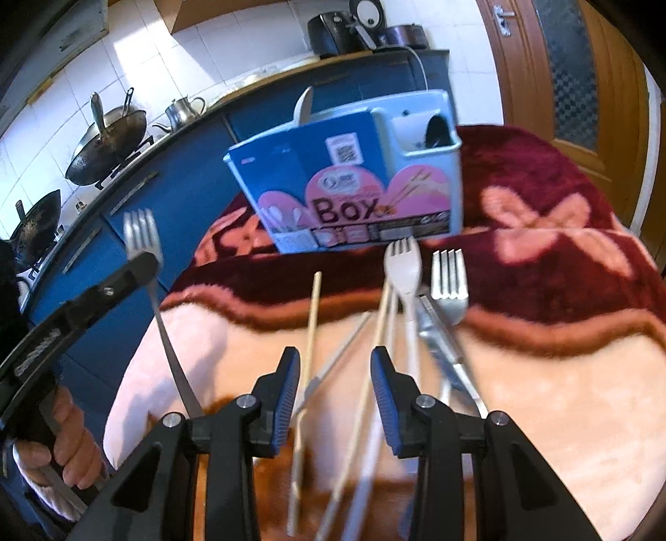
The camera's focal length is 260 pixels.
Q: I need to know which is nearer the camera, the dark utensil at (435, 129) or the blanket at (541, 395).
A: blanket
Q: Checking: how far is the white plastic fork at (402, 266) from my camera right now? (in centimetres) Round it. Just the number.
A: 17
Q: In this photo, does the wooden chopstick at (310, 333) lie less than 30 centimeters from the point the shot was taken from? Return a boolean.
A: true
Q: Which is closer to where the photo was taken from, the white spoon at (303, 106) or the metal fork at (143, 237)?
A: metal fork
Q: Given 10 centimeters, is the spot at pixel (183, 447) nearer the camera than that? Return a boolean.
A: true
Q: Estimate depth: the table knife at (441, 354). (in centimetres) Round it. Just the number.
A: 13
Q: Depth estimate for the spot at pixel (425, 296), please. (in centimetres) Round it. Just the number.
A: 16
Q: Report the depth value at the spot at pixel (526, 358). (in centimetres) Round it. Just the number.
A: 11
